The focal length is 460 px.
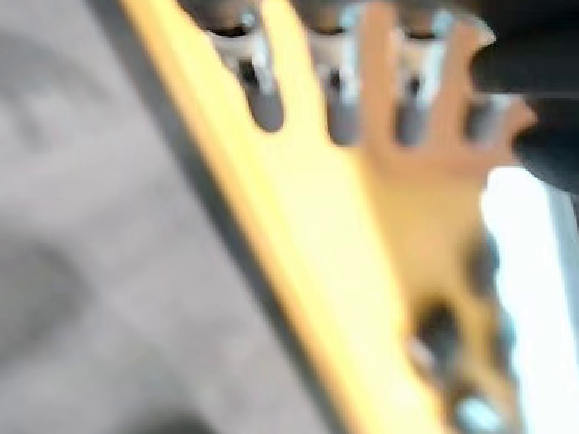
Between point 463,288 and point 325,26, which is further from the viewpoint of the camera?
point 463,288

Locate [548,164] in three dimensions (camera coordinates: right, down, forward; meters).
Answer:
(0.046, -0.009, 0.075)

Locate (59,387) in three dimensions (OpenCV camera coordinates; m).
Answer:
(-0.253, 0.192, 0.550)

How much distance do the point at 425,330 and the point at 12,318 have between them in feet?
1.695

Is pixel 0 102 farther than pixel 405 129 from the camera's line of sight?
Yes

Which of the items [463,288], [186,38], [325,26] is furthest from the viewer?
[463,288]

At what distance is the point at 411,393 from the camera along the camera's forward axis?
0.658m

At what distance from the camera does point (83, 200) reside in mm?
553

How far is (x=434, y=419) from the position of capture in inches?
27.74

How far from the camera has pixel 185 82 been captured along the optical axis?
448 mm

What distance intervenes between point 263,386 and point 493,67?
733 millimetres

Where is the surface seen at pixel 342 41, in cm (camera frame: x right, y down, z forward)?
(1.9, -6.2, 16.2)

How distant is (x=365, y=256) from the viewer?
572 millimetres

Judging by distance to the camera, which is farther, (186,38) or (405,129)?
(186,38)

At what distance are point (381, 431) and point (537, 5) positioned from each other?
2.133ft

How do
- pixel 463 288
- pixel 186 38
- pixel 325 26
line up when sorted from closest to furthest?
pixel 325 26
pixel 186 38
pixel 463 288

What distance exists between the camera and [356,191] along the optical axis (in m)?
0.551

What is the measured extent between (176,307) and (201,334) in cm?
5.9

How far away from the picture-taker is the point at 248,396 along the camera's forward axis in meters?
0.719

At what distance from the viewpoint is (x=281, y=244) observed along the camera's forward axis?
0.495 meters

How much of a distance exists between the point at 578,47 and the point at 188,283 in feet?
2.026

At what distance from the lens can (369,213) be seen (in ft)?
1.876

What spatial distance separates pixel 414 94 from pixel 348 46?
0.109 ft
